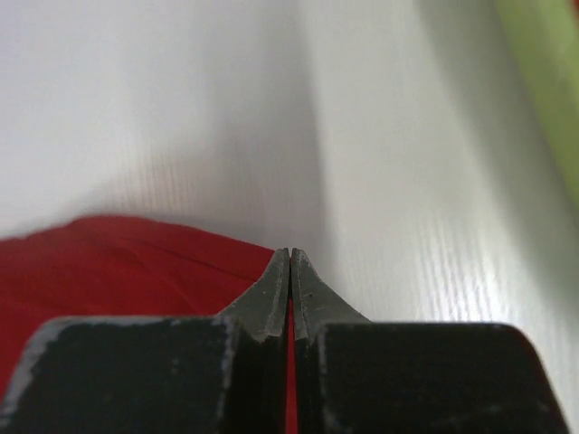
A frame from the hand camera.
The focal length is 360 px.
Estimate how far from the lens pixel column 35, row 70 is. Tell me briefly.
Pixel column 35, row 70 sits about 0.259 m away.
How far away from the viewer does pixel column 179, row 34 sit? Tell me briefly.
Around 0.236 m.
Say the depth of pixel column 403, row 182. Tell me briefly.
0.207 m from the camera.
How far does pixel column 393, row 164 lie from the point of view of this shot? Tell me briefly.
The depth is 0.208 m.
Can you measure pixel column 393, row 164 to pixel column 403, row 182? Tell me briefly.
They're about 0.012 m apart.
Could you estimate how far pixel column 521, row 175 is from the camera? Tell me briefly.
That's 0.194 m.
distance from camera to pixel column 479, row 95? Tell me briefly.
0.198 m or so.
